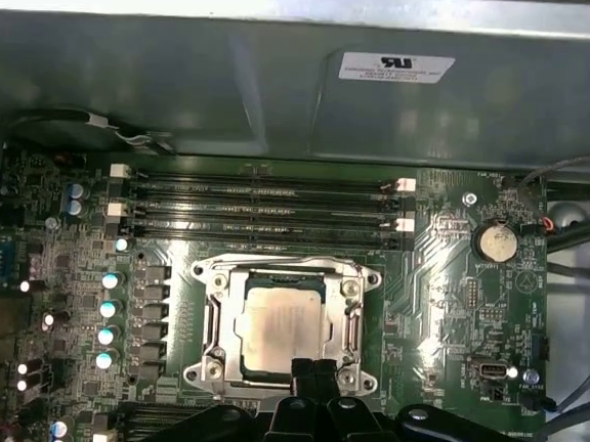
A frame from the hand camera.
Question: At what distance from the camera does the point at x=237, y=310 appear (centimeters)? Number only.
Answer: 21.1

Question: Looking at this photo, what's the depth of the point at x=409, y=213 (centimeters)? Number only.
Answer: 20.9

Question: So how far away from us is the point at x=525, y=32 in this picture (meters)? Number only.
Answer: 0.077

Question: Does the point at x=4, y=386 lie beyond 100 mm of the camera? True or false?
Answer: true

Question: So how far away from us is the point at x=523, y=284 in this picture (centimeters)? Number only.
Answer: 22.3

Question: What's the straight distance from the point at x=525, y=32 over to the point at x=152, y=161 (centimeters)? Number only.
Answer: 19.0

